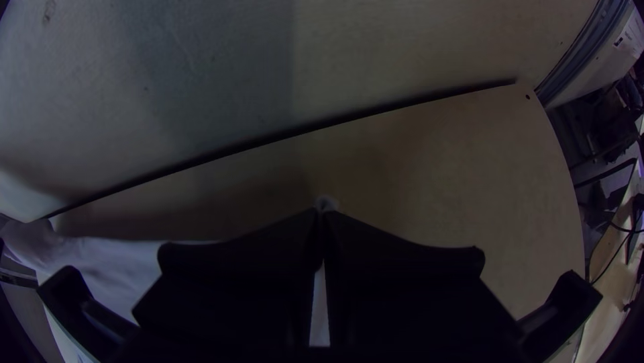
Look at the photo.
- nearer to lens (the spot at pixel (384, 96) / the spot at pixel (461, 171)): The spot at pixel (461, 171).
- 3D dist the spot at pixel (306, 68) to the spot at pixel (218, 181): 11.8 cm.
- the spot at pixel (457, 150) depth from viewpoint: 16.8 cm.
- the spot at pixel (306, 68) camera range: 14.1 cm.
